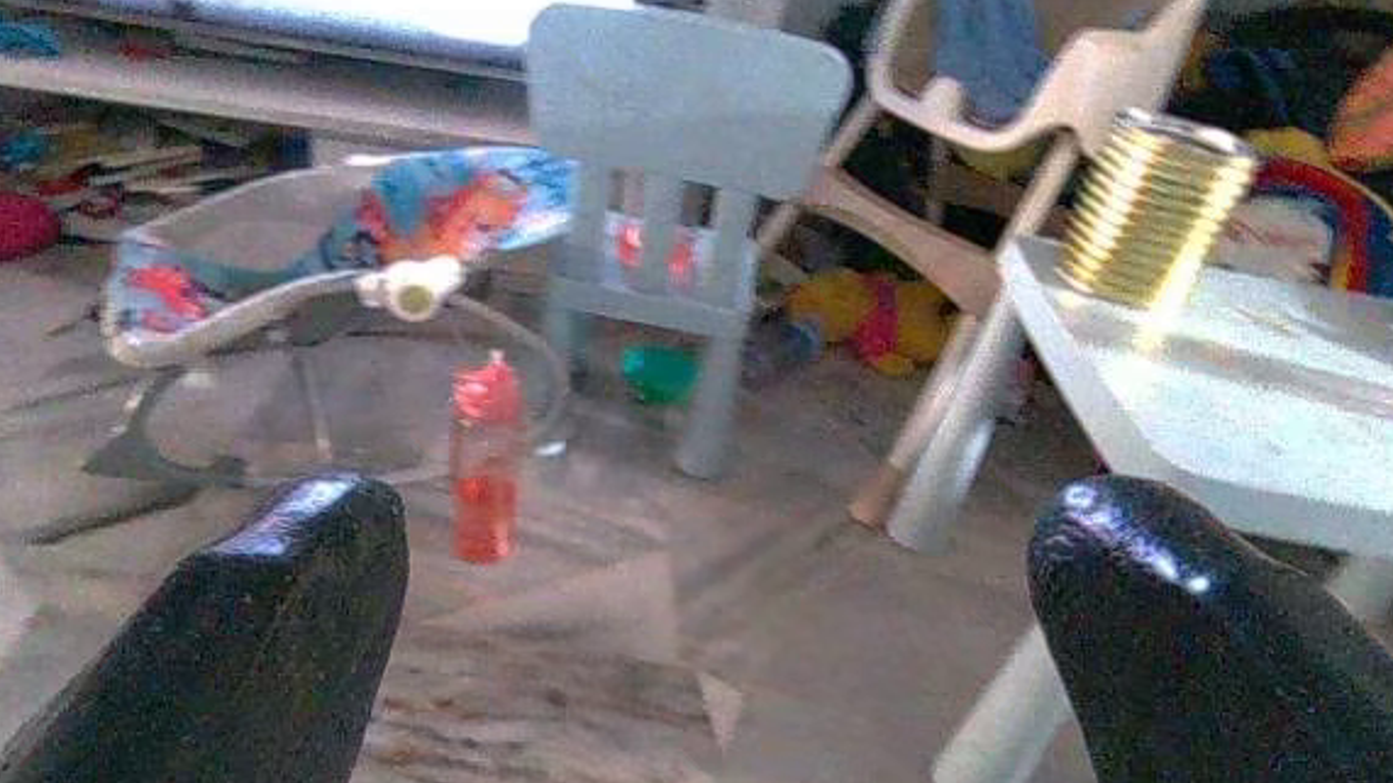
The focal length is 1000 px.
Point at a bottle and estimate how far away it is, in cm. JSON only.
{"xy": [486, 462], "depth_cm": 116.7}
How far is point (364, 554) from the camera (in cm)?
8.9
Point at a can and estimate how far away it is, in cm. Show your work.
Pixel: (1150, 208)
Edges: (1087, 179), (1212, 250)
Span in pixels = sqrt((1212 - 1087)^2 + (250 - 179)^2) = 144 px
Physical span: about 14.7 cm
Distance = focal length * physical span / span in pixels = 1000 * 14.7 / 144 = 102.1 cm
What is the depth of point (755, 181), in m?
1.201
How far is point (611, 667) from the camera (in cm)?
113.4
